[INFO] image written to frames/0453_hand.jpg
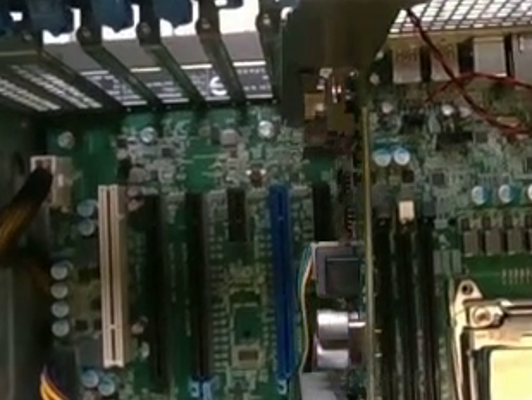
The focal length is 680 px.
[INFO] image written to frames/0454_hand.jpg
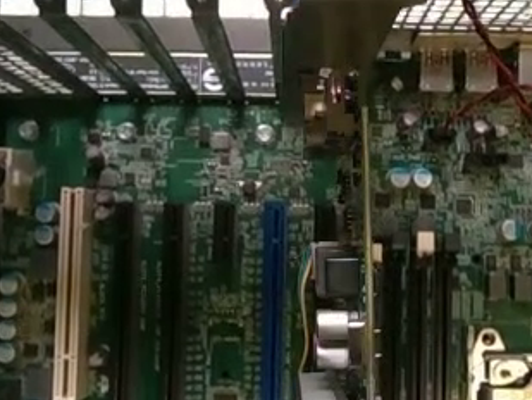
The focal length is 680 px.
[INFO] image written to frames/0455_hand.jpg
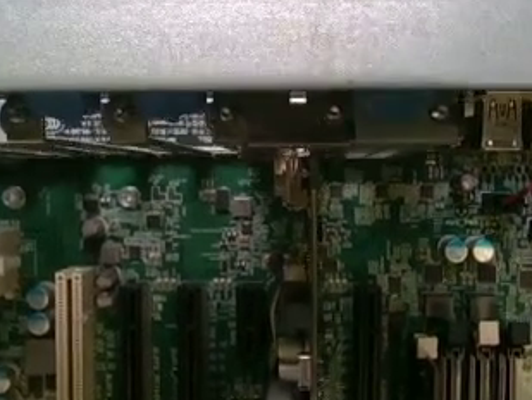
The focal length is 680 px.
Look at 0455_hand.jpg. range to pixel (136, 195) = 24.1 cm
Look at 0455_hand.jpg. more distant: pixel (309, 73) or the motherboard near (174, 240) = the motherboard near (174, 240)
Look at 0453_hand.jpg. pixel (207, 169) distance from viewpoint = 33.6 cm
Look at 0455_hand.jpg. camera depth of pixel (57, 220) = 24.3 cm
